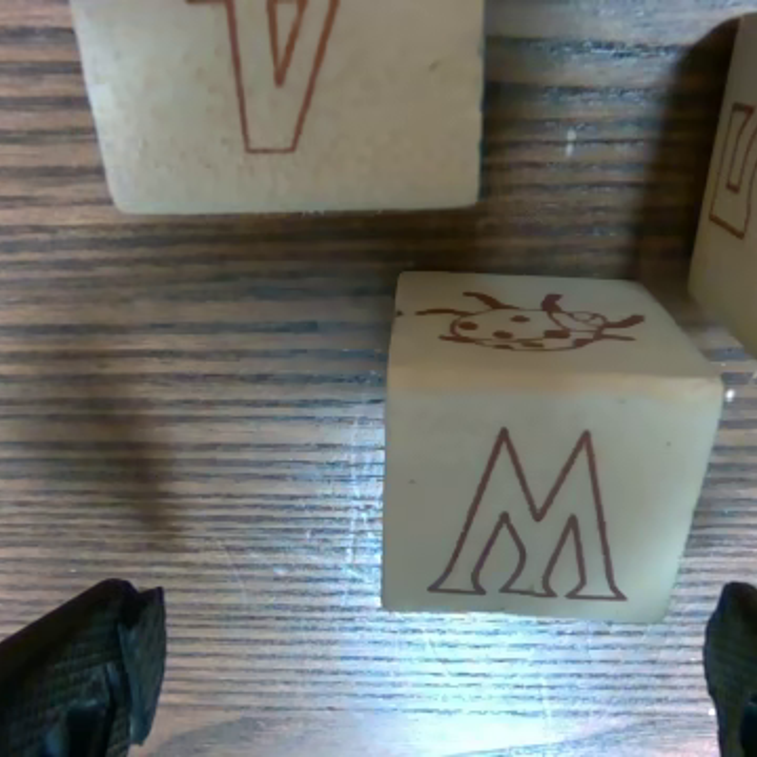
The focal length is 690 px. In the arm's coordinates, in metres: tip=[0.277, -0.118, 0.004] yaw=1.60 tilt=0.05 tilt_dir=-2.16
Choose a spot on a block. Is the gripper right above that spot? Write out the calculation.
Block: pixel (556, 408)
Going straight down, the gripper lands at: (408, 555)
Gap right in the image ≈ 0.014 m
Gap up in the image ≈ 0.043 m
Image right, in the arm's axes = (cos(yaw), sin(yaw)) = (cos(1.60), sin(1.60)) = (-0.029, 1.000)
Image up, in the arm's axes = (-sin(yaw), cos(yaw)) = (-1.000, -0.029)
Move = gap right * image right + gap up * image up = 0.014 * (-0.029, 1.000) + 0.043 * (-1.000, -0.029) = (-0.043, 0.013) m
New position = tip + move = (0.277, -0.118) + (-0.043, 0.013) = (0.234, -0.105) m
Distance to move = sqrt((-0.043)^2 + 0.013^2) = 0.045 m
Lined up (within 0.02 m)? 0.045 >= 0.02, so no
